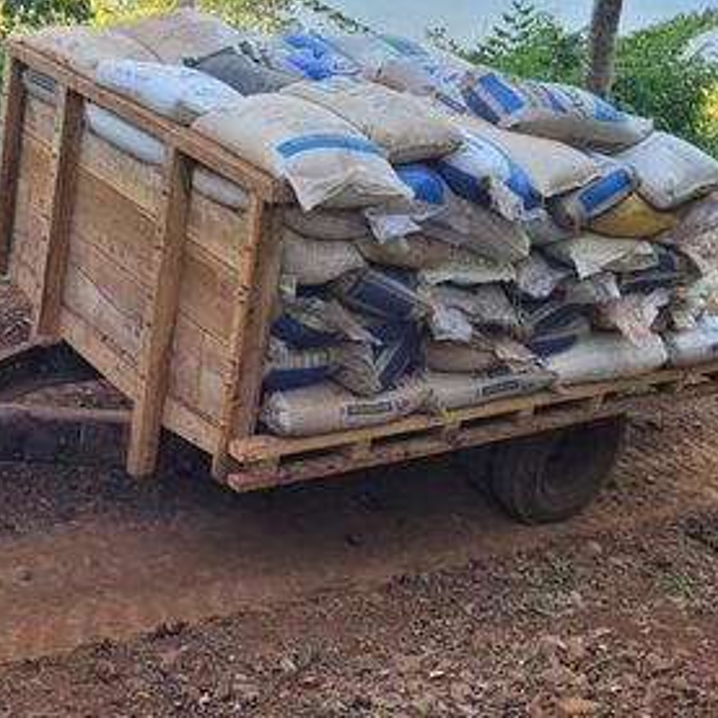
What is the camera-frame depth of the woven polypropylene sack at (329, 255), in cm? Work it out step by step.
Edges: (282, 250), (366, 265)
True size across the line of sight ~ 19.0 cm
Size in the image = sqrt((366 - 282)**2 + (265 - 250)**2) = 85 px
Focal length ~ 1500 px
Distance from the camera = focal length * true size / size in the image = 1500 * 19.0 / 85 = 335.3 cm
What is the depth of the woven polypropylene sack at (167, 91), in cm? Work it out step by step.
Edges: (103, 59), (220, 109)
True size across the line of sight ~ 31.1 cm
Size in the image = sqrt((220 - 103)**2 + (109 - 59)**2) = 127 px
Distance from the camera = focal length * true size / size in the image = 1500 * 31.1 / 127 = 367.3 cm
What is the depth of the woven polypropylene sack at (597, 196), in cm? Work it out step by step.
Edges: (620, 161), (565, 227)
True size across the line of sight ~ 21.3 cm
Size in the image = sqrt((620 - 565)**2 + (227 - 161)**2) = 86 px
Distance from the camera = focal length * true size / size in the image = 1500 * 21.3 / 86 = 371.5 cm
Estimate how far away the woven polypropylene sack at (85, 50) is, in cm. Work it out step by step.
Edges: (15, 36), (155, 59)
True size across the line of sight ~ 39.7 cm
Size in the image = sqrt((155 - 15)**2 + (59 - 36)**2) = 142 px
Distance from the camera = focal length * true size / size in the image = 1500 * 39.7 / 142 = 419.4 cm
